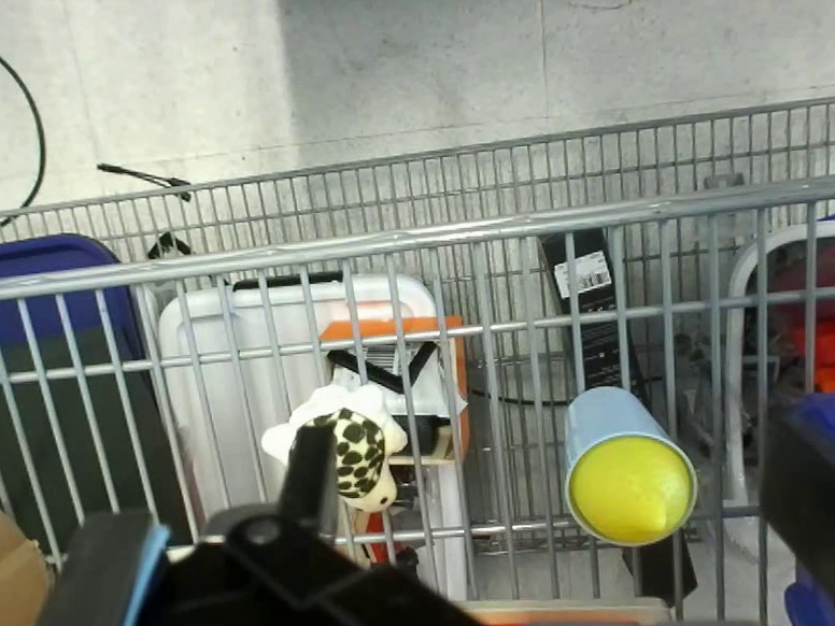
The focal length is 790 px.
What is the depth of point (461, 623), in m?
0.089
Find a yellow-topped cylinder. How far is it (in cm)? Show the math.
Location: (634, 485)
Edges: (570, 514), (664, 432)
Size in pixels = √((664 - 570)² + (514 - 432)²) = 125 px
Actual size ≈ 4.7 cm
Distance from the camera = focal length × actual size / size in pixels = 790 × 4.7 / 125 = 29.7 cm
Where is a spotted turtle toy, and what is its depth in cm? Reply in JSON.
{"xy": [358, 455], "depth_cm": 34.2}
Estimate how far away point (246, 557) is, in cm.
10.9
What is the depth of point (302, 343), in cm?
75.8
